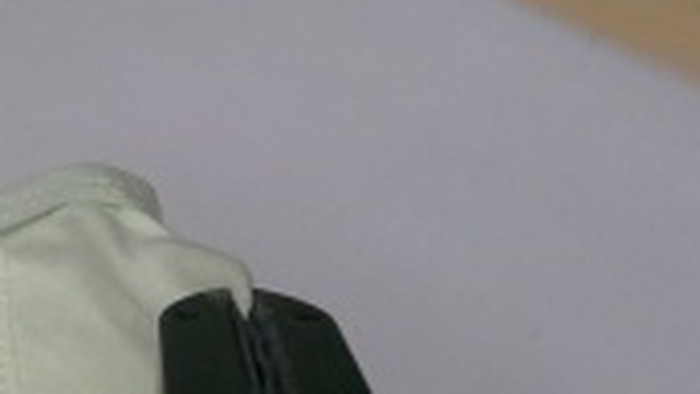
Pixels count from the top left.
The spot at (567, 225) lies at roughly 28.0cm from the camera.
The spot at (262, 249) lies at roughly 26.7cm from the camera.
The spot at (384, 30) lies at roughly 34.3cm from the camera.
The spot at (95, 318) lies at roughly 16.3cm from the camera.
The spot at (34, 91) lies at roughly 31.2cm from the camera.
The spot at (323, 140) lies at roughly 30.1cm from the camera.
